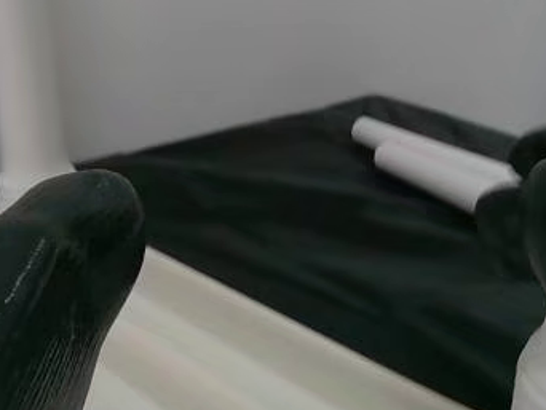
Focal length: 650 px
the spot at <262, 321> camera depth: 0.318 m
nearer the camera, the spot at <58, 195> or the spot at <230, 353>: the spot at <58, 195>
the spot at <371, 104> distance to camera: 0.759 m
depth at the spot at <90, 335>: 0.082 m
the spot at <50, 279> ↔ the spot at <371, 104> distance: 0.717 m
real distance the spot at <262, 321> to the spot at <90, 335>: 0.240 m
